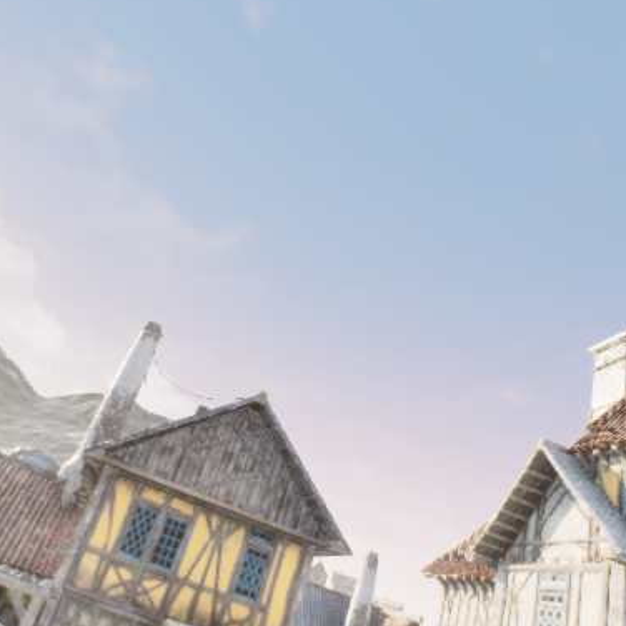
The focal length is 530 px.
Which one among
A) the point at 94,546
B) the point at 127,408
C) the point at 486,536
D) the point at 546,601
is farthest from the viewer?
the point at 127,408

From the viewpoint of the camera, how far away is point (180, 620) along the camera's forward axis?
1160 centimetres

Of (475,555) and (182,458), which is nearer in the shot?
(182,458)

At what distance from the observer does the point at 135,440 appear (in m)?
12.2

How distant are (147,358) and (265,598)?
9696 mm

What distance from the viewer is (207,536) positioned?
12630mm

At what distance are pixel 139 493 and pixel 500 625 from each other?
9.76 metres

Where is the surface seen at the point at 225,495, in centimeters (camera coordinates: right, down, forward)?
(-229, 475, 1300)

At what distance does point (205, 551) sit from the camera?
12.5m

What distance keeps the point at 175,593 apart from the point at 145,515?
1.99 metres

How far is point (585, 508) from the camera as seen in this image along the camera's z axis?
1196 cm

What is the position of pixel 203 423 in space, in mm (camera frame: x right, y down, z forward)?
(-2929, 3008, 13539)

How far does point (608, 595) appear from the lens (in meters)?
11.0

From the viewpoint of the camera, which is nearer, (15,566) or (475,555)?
(15,566)

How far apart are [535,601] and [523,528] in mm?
2183

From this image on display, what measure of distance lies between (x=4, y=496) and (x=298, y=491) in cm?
900

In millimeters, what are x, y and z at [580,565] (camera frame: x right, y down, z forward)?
(5899, 5744, 11976)

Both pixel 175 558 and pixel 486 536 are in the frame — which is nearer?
pixel 175 558

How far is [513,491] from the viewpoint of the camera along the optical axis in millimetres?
14388

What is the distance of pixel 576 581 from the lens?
11.8 m

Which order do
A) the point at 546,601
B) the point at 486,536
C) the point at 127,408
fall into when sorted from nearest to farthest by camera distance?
1. the point at 546,601
2. the point at 486,536
3. the point at 127,408

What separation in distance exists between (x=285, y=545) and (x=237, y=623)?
2.23 metres

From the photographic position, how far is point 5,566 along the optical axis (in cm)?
1218
